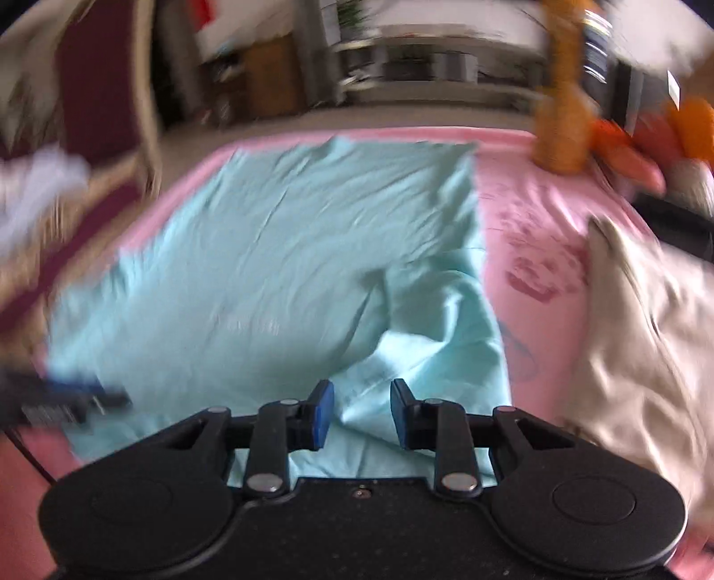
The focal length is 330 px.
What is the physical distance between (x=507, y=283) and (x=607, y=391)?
118 mm

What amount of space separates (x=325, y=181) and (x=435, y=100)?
6.623ft

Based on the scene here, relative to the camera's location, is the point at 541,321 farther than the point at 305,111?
No

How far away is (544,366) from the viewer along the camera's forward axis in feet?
0.62

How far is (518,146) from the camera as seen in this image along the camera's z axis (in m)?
0.42

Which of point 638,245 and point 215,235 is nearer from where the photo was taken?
point 638,245

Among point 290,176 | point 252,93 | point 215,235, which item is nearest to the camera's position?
point 215,235

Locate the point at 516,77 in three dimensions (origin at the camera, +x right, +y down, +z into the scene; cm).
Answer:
(100.7, -152.1, 163.1)

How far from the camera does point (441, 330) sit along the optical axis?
0.631 ft

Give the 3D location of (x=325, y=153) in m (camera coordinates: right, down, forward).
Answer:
(-0.054, -0.220, 0.435)

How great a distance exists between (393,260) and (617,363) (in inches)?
7.29

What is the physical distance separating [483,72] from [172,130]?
111.59 inches

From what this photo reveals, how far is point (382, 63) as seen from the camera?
1.75 m

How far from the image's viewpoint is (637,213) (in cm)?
28.3

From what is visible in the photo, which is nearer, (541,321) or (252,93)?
(541,321)

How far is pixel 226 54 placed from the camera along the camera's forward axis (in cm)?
168.0

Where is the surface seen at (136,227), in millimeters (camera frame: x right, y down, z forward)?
(-322, -115, 381)

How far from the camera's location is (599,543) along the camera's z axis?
0.03 meters

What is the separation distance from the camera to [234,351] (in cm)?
22.8

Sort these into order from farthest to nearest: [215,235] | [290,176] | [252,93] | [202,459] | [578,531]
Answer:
1. [252,93]
2. [290,176]
3. [215,235]
4. [202,459]
5. [578,531]

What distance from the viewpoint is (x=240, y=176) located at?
43.2cm

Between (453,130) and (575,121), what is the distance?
0.662 feet

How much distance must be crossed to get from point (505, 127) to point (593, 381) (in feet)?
5.99
